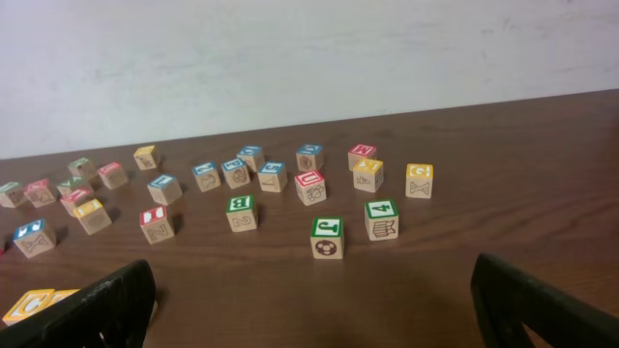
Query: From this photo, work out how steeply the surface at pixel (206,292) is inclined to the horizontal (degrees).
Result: 0°
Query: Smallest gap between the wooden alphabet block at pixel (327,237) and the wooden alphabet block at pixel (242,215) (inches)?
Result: 3.0 inches
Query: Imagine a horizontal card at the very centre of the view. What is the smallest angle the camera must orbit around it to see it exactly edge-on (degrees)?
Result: 32°
